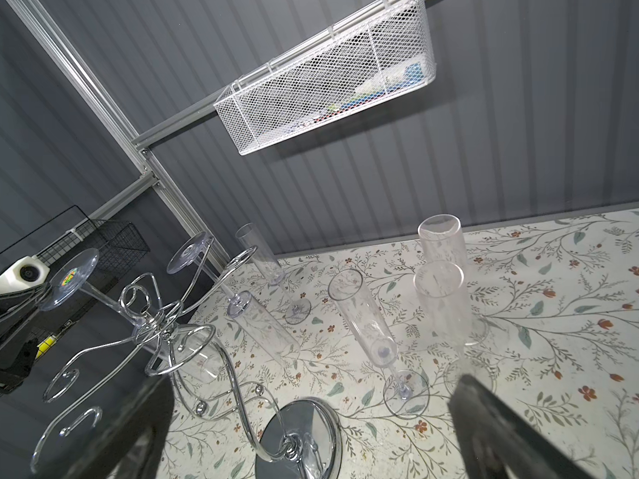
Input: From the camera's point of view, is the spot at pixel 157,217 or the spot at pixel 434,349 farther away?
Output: the spot at pixel 157,217
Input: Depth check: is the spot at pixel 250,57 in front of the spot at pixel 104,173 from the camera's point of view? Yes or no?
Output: yes
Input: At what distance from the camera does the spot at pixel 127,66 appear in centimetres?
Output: 68.9 cm
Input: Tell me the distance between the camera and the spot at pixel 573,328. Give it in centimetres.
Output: 43.1 cm
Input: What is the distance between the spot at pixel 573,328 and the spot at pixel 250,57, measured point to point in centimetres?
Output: 72.4 cm
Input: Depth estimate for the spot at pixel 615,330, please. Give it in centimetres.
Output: 40.8 cm
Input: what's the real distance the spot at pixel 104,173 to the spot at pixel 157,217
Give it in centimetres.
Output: 18.1 cm
